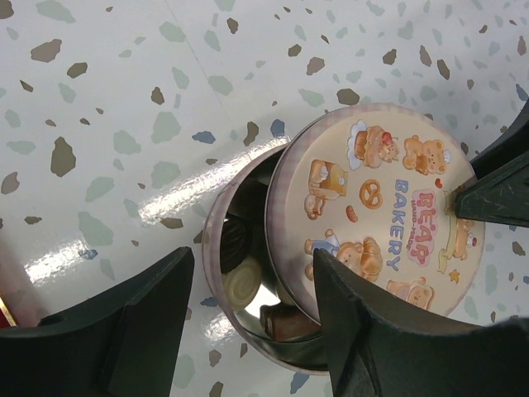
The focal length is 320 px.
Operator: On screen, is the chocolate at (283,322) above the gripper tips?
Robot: No.
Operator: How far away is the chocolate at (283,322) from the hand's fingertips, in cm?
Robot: About 7.6 cm from the chocolate at (283,322).
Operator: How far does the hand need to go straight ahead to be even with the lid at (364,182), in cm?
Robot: That'd be 4.2 cm.
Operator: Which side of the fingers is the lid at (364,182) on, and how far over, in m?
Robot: 0.060 m to the right, roughly.
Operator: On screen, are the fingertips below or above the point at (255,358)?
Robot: In the photo, the fingertips are above the point at (255,358).
